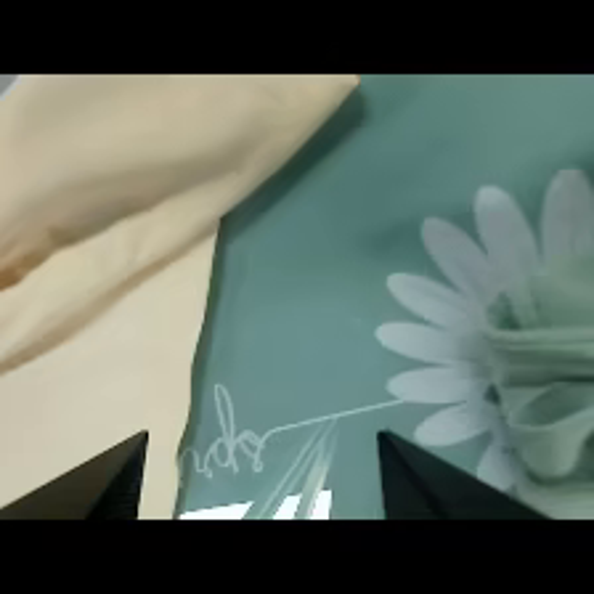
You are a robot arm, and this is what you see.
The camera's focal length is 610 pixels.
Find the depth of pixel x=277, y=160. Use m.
approx. 0.214 metres
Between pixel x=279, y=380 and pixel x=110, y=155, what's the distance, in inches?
approx. 4.5 inches
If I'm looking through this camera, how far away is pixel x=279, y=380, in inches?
approx. 10.2 inches
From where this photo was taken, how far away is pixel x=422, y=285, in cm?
approx. 21.0 centimetres
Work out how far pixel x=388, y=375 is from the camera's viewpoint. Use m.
approx. 0.234 metres
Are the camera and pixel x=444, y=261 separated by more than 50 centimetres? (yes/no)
no
